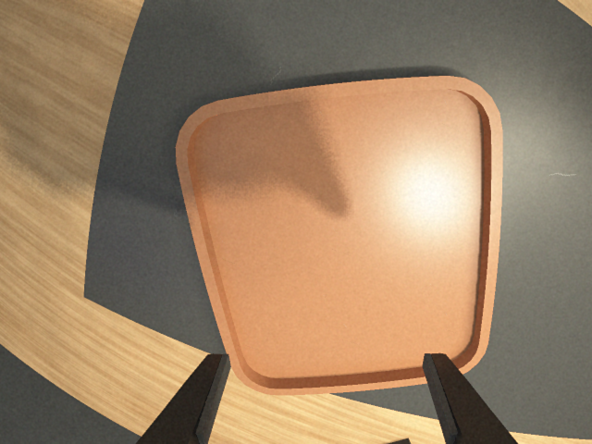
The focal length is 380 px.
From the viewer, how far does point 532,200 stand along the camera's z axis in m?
0.198

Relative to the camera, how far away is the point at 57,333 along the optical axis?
274 mm

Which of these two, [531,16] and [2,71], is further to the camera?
[2,71]

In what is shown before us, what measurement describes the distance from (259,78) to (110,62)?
0.306 ft

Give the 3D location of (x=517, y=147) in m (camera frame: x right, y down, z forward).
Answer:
(0.126, -0.043, 0.188)

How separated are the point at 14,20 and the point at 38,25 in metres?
0.027

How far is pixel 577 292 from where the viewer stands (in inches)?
8.52

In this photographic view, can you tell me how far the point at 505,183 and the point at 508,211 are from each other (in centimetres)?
1.8

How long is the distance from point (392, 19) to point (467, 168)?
91mm

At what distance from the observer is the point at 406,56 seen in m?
0.179

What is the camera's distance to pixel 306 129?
0.195m

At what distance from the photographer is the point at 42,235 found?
241 mm

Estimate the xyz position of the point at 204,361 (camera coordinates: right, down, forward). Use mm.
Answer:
(-33, 50, 128)

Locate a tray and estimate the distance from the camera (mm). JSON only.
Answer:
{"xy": [347, 229], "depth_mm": 213}

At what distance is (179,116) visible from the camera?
20.1 cm

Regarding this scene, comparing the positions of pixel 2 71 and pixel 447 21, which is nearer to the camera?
pixel 447 21

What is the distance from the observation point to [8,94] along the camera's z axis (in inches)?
8.06
